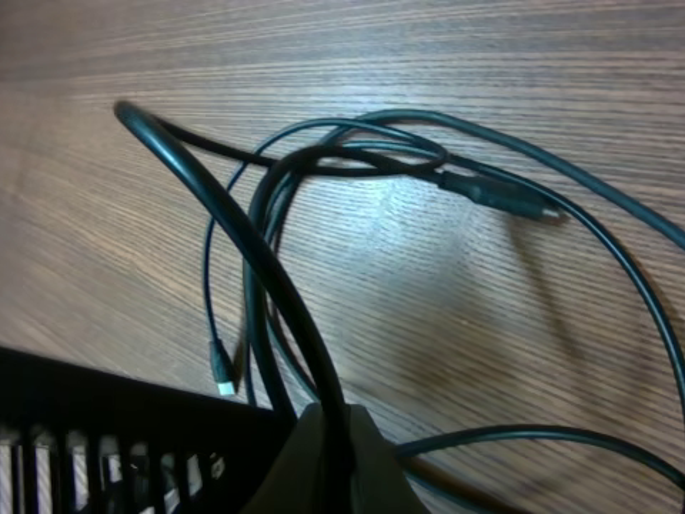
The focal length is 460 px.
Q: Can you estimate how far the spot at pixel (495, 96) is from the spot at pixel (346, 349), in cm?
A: About 11.6 centimetres
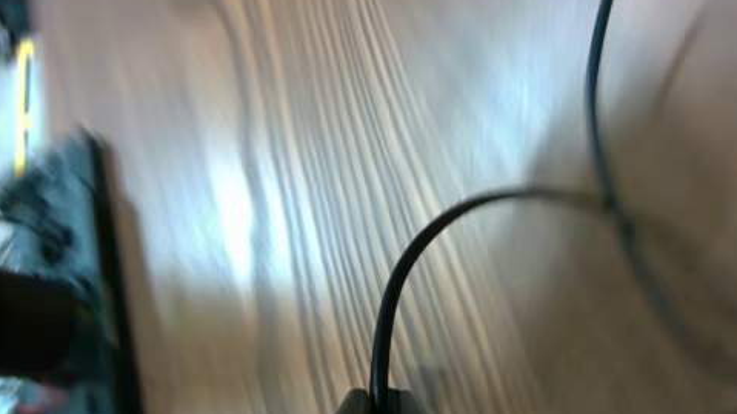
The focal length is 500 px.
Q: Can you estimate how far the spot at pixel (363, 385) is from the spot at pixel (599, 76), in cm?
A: About 20.7 centimetres
